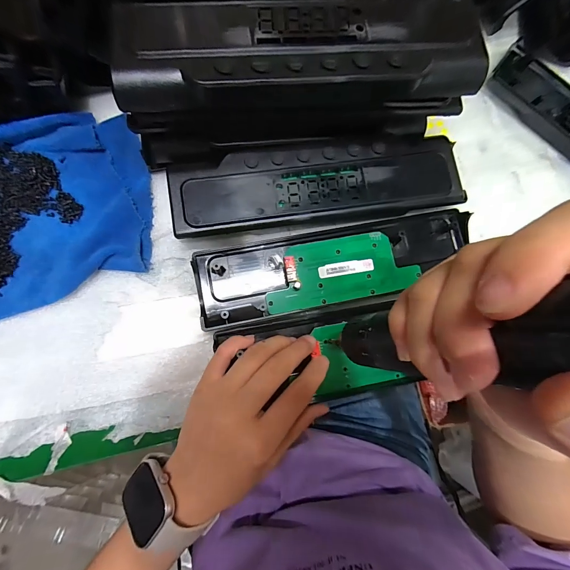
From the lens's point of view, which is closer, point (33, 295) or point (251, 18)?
point (251, 18)

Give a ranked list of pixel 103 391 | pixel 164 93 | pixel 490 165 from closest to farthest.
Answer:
pixel 164 93 < pixel 103 391 < pixel 490 165

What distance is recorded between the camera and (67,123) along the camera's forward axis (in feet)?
0.844

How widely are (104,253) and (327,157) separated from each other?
20.0 cm

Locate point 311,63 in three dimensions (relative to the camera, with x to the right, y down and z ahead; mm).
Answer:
(16, -138, 195)

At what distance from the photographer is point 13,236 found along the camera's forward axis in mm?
247

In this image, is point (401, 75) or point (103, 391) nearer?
point (401, 75)

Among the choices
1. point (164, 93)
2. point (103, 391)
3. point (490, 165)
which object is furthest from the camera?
point (490, 165)

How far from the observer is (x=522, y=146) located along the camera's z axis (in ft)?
1.045

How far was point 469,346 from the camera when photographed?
4.14 inches

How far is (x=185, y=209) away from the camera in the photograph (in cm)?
24.0

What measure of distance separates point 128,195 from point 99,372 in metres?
0.146

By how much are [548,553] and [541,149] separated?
1.137ft

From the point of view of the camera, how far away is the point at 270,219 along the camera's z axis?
0.253 meters

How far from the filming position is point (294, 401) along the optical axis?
0.698 feet

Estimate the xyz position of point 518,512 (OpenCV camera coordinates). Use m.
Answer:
(0.179, 0.175, 0.244)

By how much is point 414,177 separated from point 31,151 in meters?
0.321

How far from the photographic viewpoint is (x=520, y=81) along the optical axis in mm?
329

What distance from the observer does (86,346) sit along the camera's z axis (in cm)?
24.3

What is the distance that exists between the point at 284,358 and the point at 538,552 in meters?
0.222

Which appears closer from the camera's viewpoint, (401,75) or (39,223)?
(401,75)

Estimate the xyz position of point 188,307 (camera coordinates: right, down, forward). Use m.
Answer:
(-0.082, 0.019, 0.259)

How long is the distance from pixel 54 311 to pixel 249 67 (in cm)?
23.4
